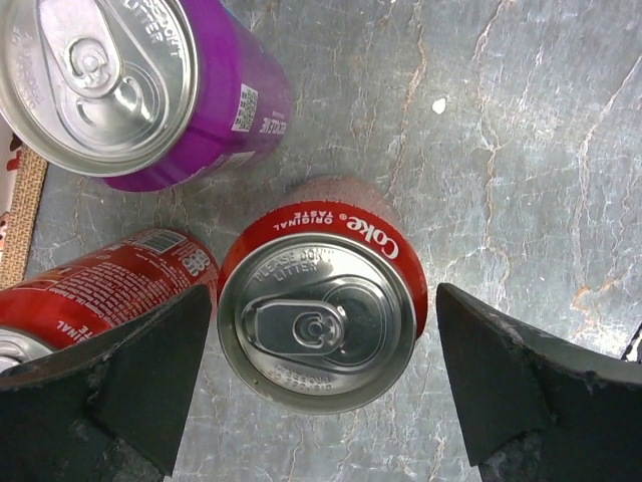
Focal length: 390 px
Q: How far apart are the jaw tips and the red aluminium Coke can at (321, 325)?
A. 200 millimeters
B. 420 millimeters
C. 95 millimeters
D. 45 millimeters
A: D.
